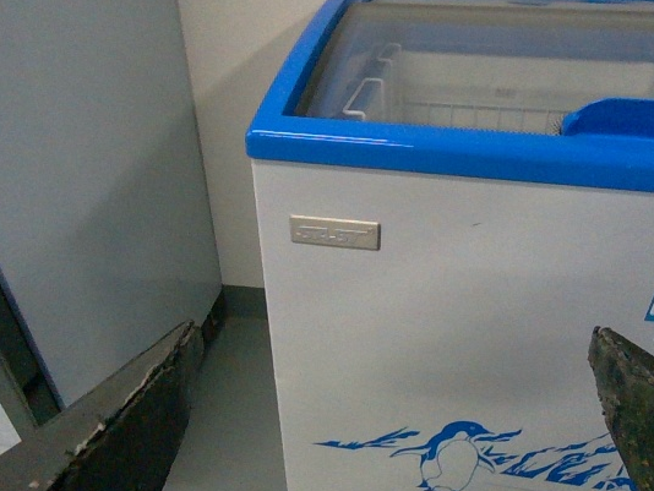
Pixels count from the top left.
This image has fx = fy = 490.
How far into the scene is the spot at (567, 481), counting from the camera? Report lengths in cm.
The spot at (567, 481) has a depth from the camera of 48.6 centimeters.
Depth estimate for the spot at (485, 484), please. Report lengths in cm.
The spot at (485, 484) lies at roughly 51.4 centimeters from the camera.
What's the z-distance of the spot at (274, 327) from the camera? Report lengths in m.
Relative to the camera, the spot at (274, 327) sits at a depth of 0.455 meters.
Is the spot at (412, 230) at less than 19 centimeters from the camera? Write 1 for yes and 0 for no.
0
